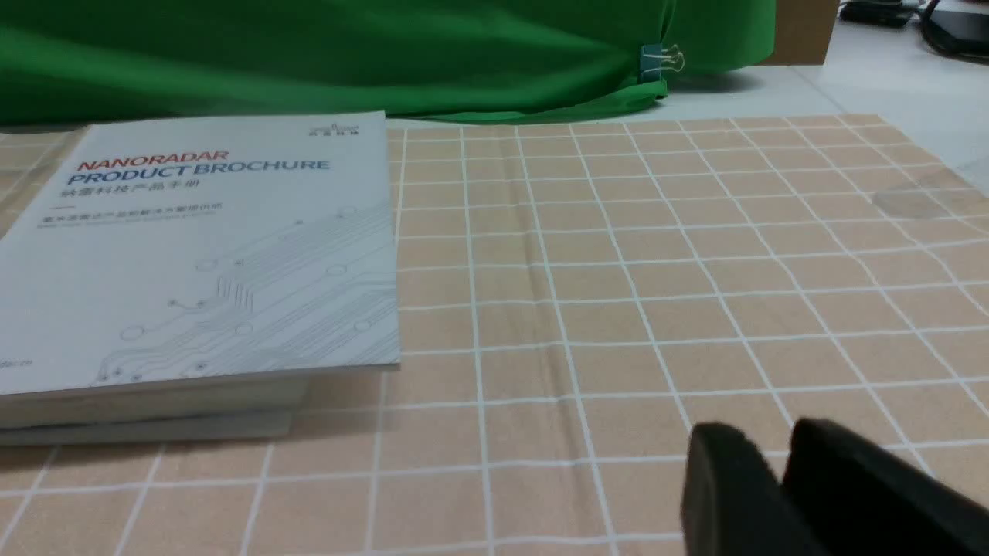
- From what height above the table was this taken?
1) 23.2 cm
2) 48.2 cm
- 1
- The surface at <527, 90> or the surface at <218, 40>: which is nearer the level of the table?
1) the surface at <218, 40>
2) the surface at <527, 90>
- 2
